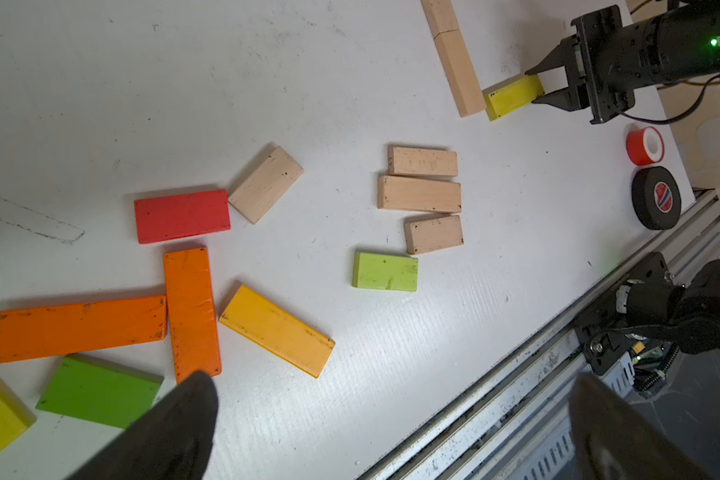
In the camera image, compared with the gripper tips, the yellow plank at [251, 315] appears higher.
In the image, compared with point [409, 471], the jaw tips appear higher.
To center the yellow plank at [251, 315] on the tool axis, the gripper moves 4 in left and 5 in down.
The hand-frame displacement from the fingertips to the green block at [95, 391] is 8 in left, 5 in down and 3 in forward.
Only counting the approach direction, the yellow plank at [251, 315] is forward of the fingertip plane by 6 in.
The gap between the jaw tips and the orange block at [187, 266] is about 9 in.
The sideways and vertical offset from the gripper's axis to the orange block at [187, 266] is 6 in left and 3 in down.
